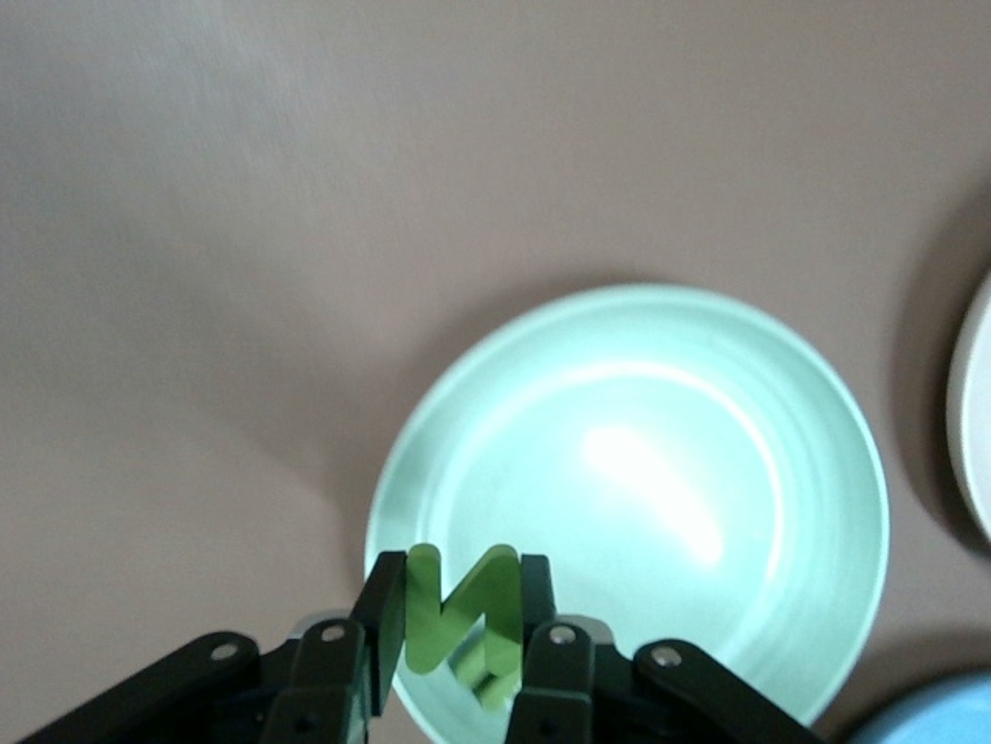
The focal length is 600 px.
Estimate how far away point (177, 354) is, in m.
0.21
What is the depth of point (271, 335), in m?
0.22
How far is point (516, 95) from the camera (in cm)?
22.0
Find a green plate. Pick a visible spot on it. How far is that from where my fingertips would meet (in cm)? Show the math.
Where the fingertips would meet: at (462, 605), depth ~ 16.4 cm
Green plate: at (644, 434), depth ~ 23.5 cm
Ahead = object depth - fingertip depth = 23.5 - 16.4 = 7.1 cm
Right of the fingertips ~ 6.7 cm
Down from the fingertips ~ -4.0 cm
Straight-line distance = sqrt(ahead**2 + right**2 + down**2) = sqrt(7.1**2 + 6.7**2 + (-4.0)**2) = 10.5 cm
